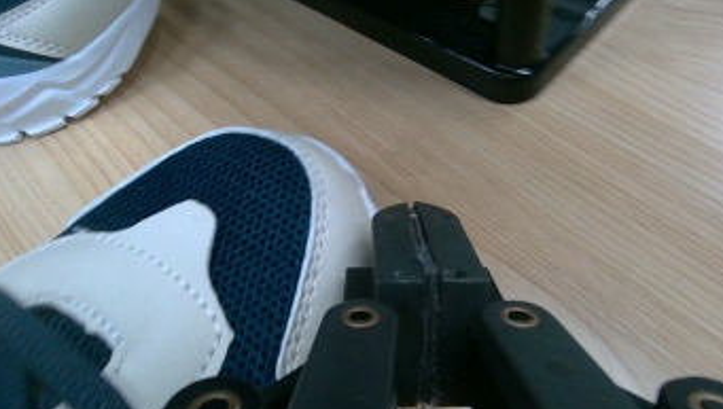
Q1. Report the point-to-point distance between the spot at pixel [134, 9] and the spot at pixel [666, 240]. In inches, please. Round it.
A1. The distance separating the spot at pixel [134, 9] and the spot at pixel [666, 240] is roughly 8 inches.

Q2. The spot at pixel [213, 246] and the spot at pixel [420, 119]: which one is nearer to the camera?
A2. Of the two, the spot at pixel [213, 246] and the spot at pixel [420, 119], the one nearest the camera is the spot at pixel [213, 246].

Q3. please estimate depth for the spot at pixel [586, 1]
In inches, please. Round it.
A3. From the viewpoint of this photo, the spot at pixel [586, 1] is 7 inches away.

Q4. How far back from the spot at pixel [431, 374] is the spot at pixel [134, 9] along the optical axis in inches? Round it.
A4. The extra depth of the spot at pixel [134, 9] over the spot at pixel [431, 374] is 4 inches.

Q5. Which is more close to camera, the spot at pixel [666, 240] or the spot at pixel [427, 155]?
A5. Of the spot at pixel [666, 240] and the spot at pixel [427, 155], the lower depth value goes to the spot at pixel [666, 240].

